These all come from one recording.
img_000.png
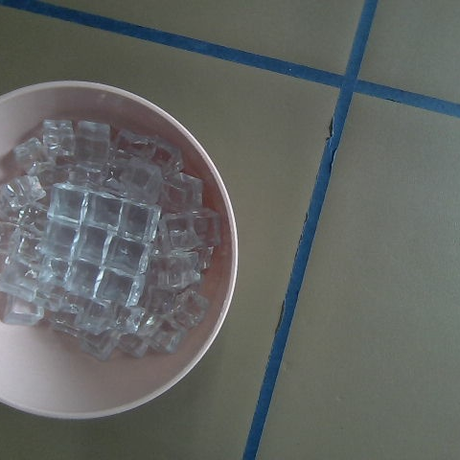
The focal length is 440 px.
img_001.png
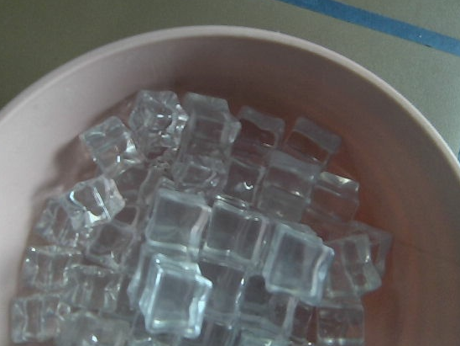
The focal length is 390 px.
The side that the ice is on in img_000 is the left.
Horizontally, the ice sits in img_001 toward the left.
